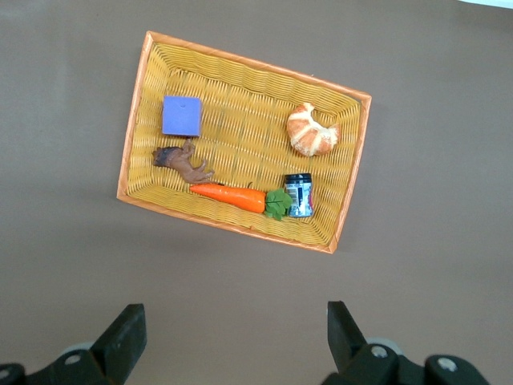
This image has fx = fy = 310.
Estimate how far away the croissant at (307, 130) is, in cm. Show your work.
True span ≈ 9.5 cm
Edge pixels: (289, 116), (332, 148)
Span in pixels = √((332 − 289)² + (148 − 116)²) = 54 px
Depth = focal length × true span ÷ span in pixels = 310 × 9.5 ÷ 54 = 54.5 cm
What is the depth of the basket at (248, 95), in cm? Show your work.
True span ≈ 39.8 cm
Edge pixels: (129, 115), (356, 174)
Span in pixels = √((356 − 129)² + (174 − 115)²) = 235 px
Depth = focal length × true span ÷ span in pixels = 310 × 39.8 ÷ 235 = 52.5 cm
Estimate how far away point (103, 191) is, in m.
0.583
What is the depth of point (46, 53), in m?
0.558
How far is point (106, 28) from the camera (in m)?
0.561
